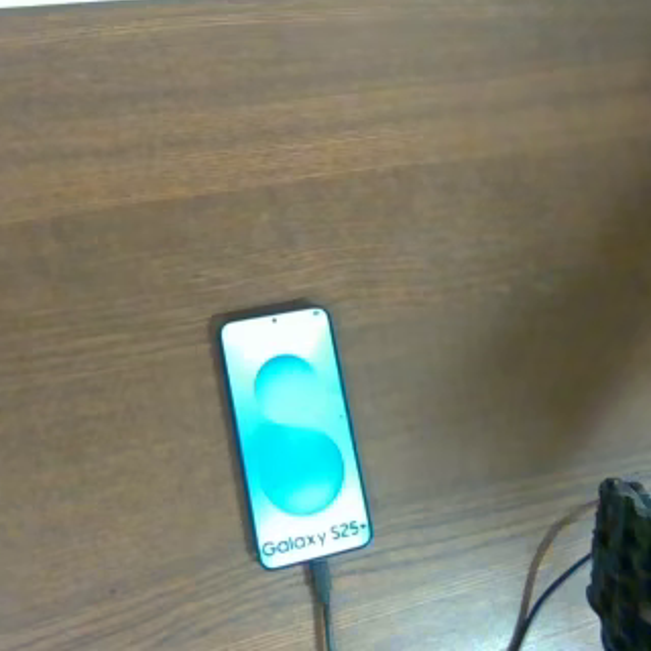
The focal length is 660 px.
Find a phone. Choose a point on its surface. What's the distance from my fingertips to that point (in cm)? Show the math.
Where the fingertips would meet: at (288, 520), depth ≈ 9.5 cm
Phone: at (296, 438), depth ≈ 42.4 cm
Ahead = object depth − fingertip depth = 42.4 − 9.5 = 32.9 cm
Right of the fingertips ≈ 0.2 cm
Down from the fingertips ≈ 6.3 cm
Total distance = √(ahead² + right² + down²) = √(32.9² + 0.2² + 6.3²) = 33.5 cm
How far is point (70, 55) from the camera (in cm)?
44.8
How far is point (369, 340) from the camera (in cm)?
45.7
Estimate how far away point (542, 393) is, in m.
0.478
